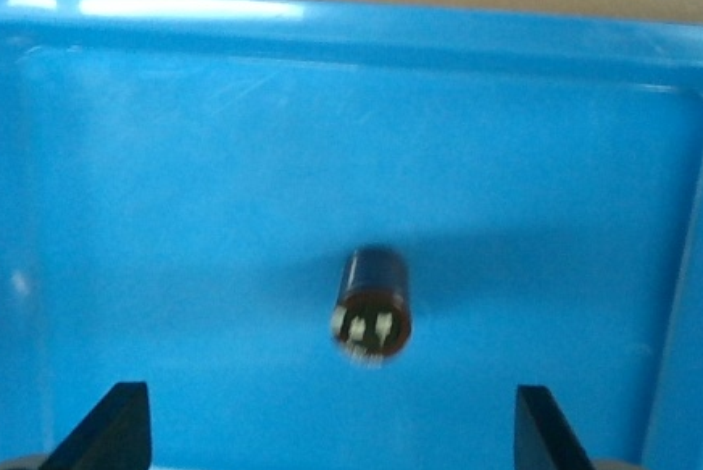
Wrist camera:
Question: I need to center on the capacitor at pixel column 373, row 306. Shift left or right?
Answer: Right.

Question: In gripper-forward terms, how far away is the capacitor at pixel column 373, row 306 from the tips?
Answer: 63 millimeters.

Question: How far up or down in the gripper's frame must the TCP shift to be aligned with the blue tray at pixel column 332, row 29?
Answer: Up 111 millimeters.

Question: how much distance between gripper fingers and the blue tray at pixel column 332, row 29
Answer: 131 millimeters.

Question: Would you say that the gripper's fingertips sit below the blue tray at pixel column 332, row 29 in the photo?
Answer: Yes.

